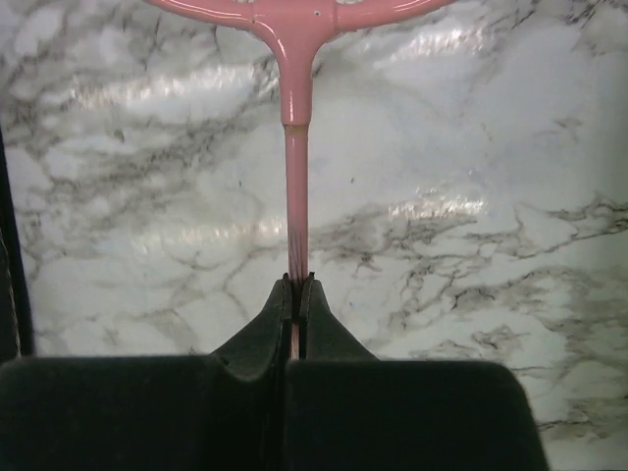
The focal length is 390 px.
Tell me how far into the scene the spot at pixel (x=25, y=323) sits, measured from the camera.

0.265 m

How far off is the spot at pixel (x=289, y=221) from whoever took this picture?

0.123 m

depth check: the spot at pixel (x=585, y=191) beyond the spot at pixel (x=570, y=373)? Write 1 for yes and 0 for no.

0

Of the spot at pixel (x=37, y=197) and the spot at pixel (x=459, y=382), which one is farther from the camera?

the spot at pixel (x=37, y=197)

